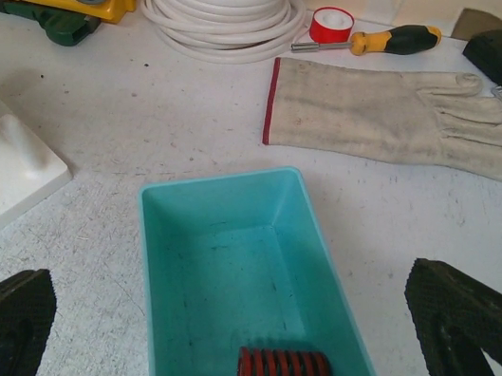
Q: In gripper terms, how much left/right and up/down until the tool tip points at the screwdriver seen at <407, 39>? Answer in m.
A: right 0.212 metres / up 0.001 metres
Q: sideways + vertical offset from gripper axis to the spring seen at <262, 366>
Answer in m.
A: right 0.022 metres / down 0.133 metres
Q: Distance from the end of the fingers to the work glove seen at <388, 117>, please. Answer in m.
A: roughly 0.312 metres
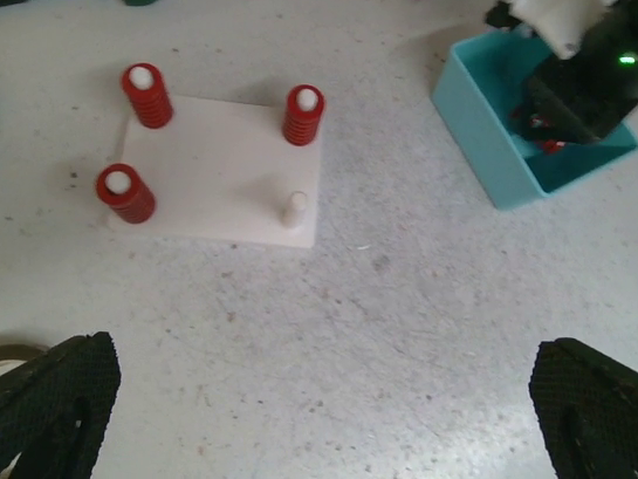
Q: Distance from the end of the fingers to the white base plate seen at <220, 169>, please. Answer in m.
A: roughly 0.295 metres
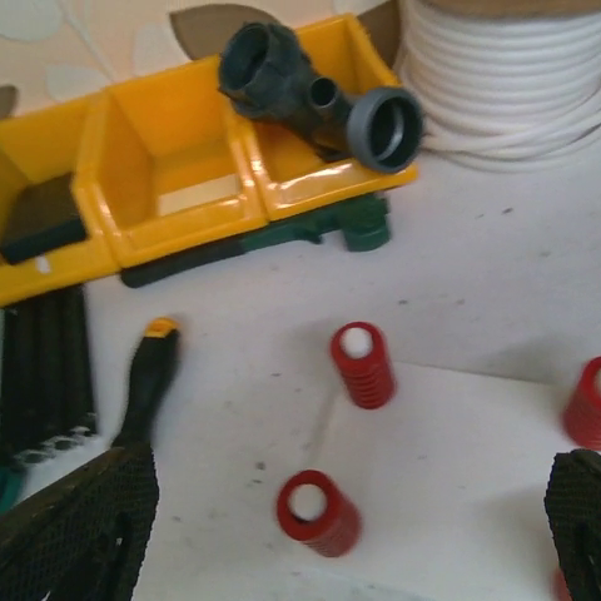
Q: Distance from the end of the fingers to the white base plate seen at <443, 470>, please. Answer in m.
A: roughly 0.178 metres
